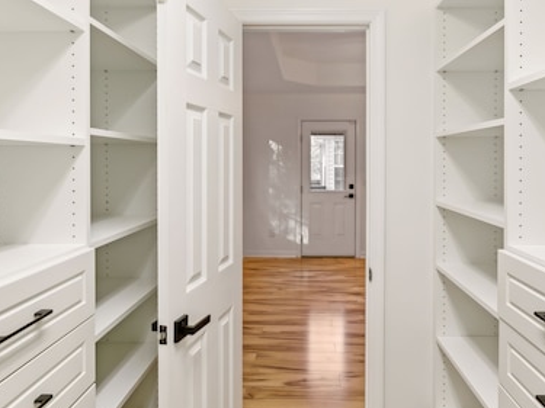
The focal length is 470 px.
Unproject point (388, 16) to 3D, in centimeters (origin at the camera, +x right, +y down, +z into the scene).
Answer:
(55, -88, 213)

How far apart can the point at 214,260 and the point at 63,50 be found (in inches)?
34.0

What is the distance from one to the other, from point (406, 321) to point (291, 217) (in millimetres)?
4703

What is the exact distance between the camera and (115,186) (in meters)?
2.18

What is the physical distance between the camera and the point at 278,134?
267 inches

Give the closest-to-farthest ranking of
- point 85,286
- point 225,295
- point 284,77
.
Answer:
point 85,286
point 225,295
point 284,77

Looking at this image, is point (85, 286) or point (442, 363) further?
point (442, 363)

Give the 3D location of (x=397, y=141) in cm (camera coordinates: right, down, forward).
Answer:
(59, -30, 218)

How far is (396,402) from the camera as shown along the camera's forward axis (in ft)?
7.37

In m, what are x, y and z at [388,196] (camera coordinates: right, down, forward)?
(0.55, -0.04, 2.20)

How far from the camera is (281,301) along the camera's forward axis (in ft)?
16.2

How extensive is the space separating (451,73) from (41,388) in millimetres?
1949

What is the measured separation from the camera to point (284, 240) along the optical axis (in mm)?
6963

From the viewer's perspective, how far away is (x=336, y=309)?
182 inches

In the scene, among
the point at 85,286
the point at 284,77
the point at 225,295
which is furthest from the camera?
the point at 284,77

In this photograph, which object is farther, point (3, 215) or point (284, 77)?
point (284, 77)

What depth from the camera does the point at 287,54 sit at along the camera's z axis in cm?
540

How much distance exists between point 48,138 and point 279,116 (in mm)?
5654

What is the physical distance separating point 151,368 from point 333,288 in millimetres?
3390

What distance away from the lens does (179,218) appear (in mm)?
1479

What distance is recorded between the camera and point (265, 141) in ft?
22.3

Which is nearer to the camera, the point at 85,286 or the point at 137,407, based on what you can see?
the point at 85,286

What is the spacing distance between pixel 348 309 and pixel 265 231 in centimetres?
256
